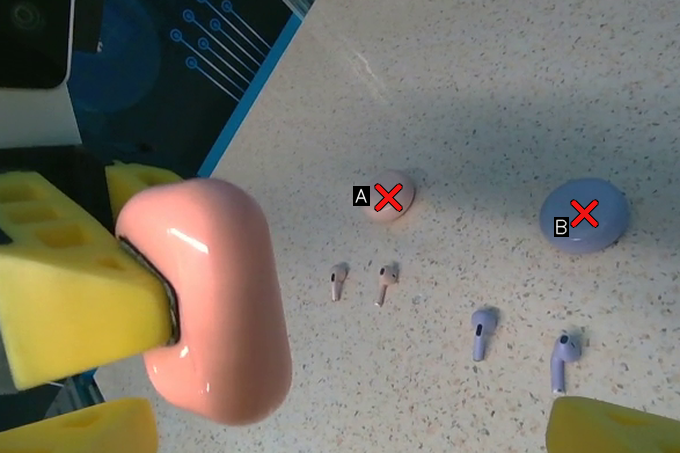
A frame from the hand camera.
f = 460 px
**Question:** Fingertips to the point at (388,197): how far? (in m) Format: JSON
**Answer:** {"value_m": 0.307}

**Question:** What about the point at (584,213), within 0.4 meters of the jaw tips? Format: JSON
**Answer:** {"value": true}

